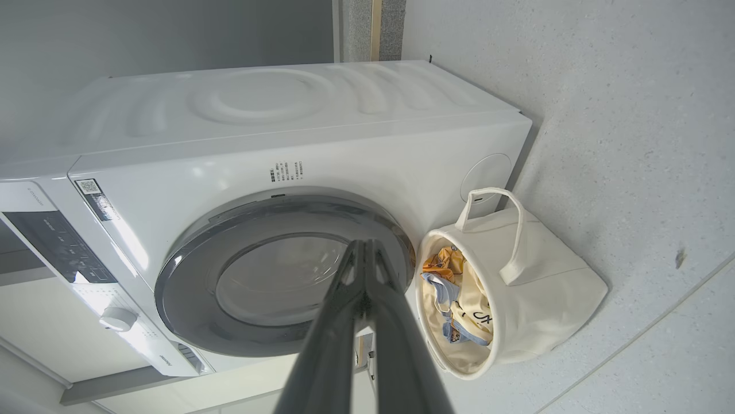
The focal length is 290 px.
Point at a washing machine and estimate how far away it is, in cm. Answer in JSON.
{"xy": [197, 183], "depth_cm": 39.5}
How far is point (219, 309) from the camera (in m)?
0.560
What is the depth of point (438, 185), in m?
0.513
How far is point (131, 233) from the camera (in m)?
0.409
